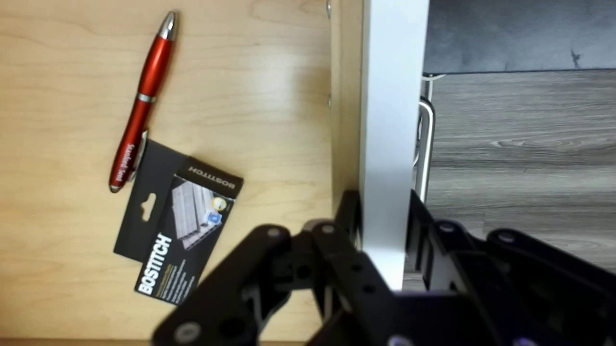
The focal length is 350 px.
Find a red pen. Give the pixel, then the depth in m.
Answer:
[147, 96], 0.226 m

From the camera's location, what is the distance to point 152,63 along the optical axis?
0.22 m

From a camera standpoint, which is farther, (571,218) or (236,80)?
(571,218)

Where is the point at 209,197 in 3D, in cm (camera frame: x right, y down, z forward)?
(-6.6, 1.6, 23.0)

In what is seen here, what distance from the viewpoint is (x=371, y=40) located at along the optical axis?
11.7 cm

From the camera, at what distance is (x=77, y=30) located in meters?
0.22

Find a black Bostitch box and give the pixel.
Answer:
[185, 226]

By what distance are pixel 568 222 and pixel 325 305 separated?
120.4 cm

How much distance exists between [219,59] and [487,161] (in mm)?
916

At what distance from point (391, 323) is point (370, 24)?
0.09 meters

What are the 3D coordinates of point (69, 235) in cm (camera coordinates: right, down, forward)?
(-19.6, 5.0, 28.6)

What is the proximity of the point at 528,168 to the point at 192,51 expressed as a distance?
3.299 ft

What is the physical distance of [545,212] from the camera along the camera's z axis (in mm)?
1026

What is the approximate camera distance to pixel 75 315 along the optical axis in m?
0.32

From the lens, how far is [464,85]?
886 millimetres

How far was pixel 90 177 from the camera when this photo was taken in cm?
26.4

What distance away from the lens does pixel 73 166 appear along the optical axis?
261mm

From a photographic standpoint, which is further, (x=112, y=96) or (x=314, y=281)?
(x=112, y=96)
